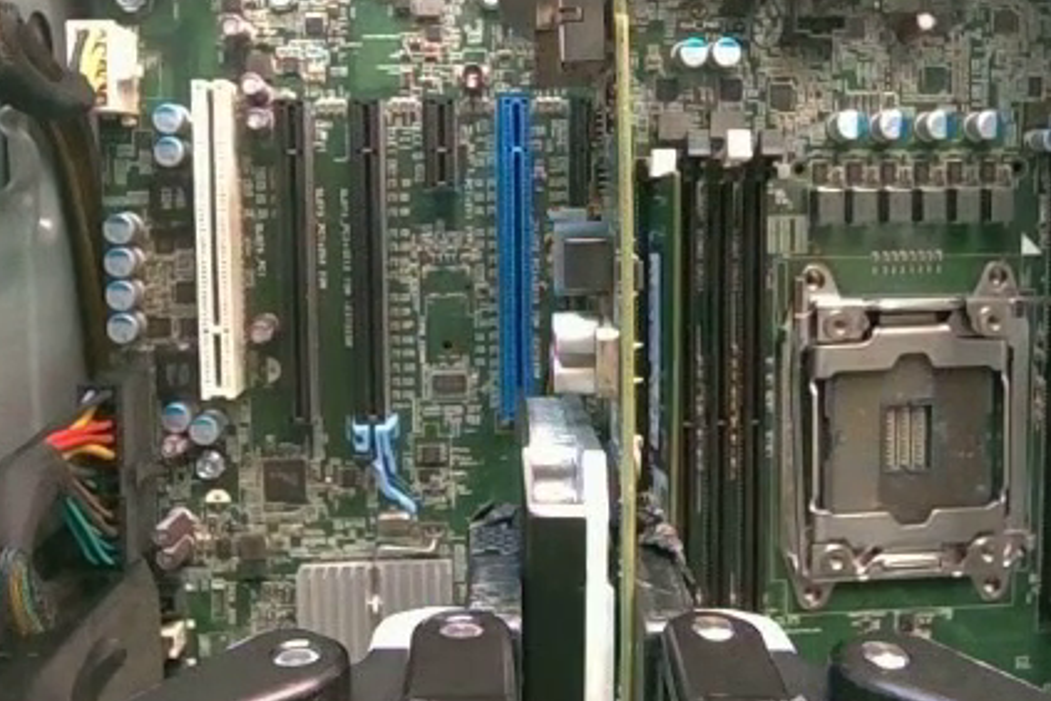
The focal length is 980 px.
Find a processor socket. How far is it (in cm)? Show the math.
Position in the image: (908, 391)
Endpoints: (904, 300), (908, 579)
Apparent size = √((908 - 904)² + (579 - 300)²) = 279 px
Actual size ≈ 8.3 cm
Distance from the camera = focal length × actual size / apparent size = 980 × 8.3 / 279 = 29.2 cm
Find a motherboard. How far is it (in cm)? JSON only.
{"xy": [908, 140], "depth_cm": 28.5}
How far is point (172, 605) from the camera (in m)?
0.275
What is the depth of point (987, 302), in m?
0.286
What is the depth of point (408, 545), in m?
0.283
